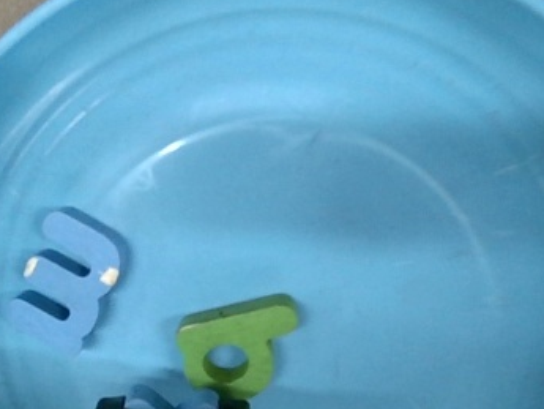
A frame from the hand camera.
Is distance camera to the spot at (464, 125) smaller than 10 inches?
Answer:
Yes.
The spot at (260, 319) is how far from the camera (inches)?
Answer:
6 inches.
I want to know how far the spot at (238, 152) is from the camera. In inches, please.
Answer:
6 inches.
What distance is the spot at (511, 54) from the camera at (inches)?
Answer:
6 inches.
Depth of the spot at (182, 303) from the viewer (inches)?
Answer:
6 inches.
